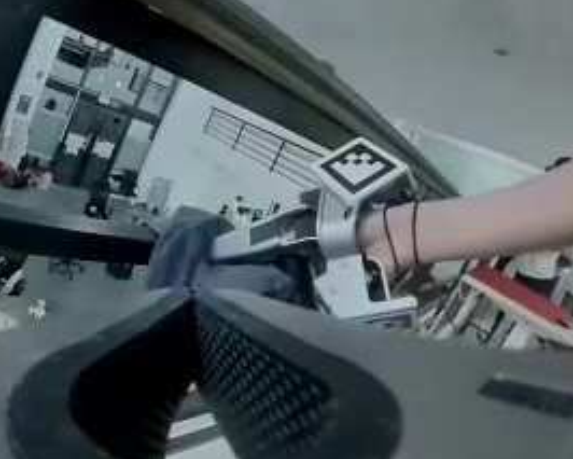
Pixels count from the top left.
1. So how far away from us is the spot at pixel x=214, y=48 in this picture? In m, please. Return JSON.
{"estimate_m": 0.247}
2. Estimate how far from the lens the spot at pixel x=212, y=274 is. In m, please. Return JSON.
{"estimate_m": 0.318}
3. What is the Euclidean distance between the spot at pixel x=212, y=274 and the spot at pixel x=373, y=263? In m, please. Return JSON.
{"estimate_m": 0.147}
4. Distance, the spot at pixel x=309, y=207 to the spot at pixel x=113, y=291? In m, please. Return JSON.
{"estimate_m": 6.230}
5. Report the point-to-point distance between the spot at pixel x=384, y=138 and the spot at pixel x=214, y=48. In m, please. Return JSON.
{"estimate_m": 0.380}
6. Guess how far the spot at pixel x=82, y=272 is from the lens. In m, please. Return JSON.
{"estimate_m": 5.448}
7. Please compare the spot at pixel x=373, y=263 and the spot at pixel x=113, y=291 and say which is nearer to the camera. Return JSON.
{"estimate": "spot at pixel x=373, y=263"}
8. What distance separates the spot at pixel x=309, y=207 from the camera? In m, please. Return JSON.
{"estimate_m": 0.322}
